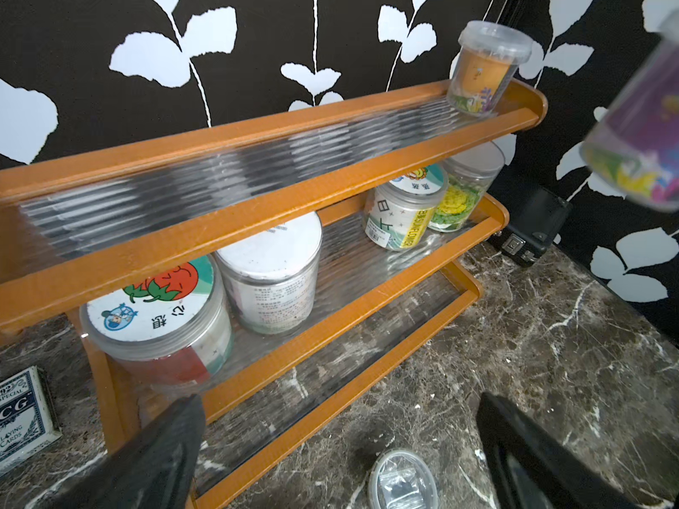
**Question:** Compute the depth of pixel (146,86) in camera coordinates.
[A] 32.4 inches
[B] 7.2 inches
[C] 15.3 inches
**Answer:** C

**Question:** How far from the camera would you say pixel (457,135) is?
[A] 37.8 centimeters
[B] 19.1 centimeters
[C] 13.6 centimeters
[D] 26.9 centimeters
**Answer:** D

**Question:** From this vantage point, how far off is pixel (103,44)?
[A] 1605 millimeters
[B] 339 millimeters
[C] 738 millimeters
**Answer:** B

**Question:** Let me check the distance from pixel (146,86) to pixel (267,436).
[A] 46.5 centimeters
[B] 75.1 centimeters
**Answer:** A

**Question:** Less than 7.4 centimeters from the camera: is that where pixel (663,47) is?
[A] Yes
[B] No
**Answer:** B

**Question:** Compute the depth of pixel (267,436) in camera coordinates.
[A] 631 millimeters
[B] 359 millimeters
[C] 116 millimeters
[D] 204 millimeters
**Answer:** B

